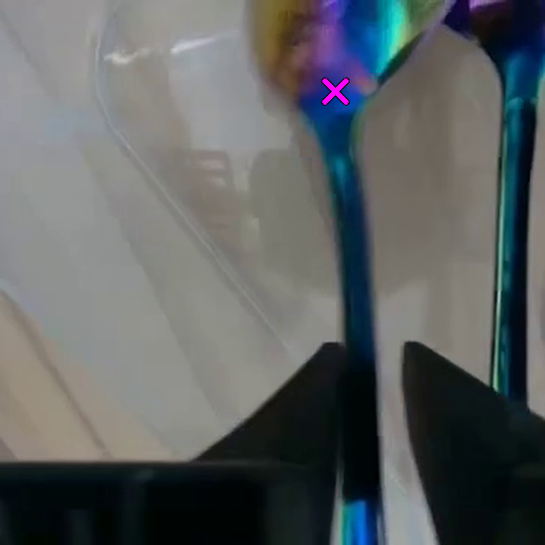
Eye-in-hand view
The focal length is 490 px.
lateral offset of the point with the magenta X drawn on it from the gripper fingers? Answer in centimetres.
left by 1.0 cm
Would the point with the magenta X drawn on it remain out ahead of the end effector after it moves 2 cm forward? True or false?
false
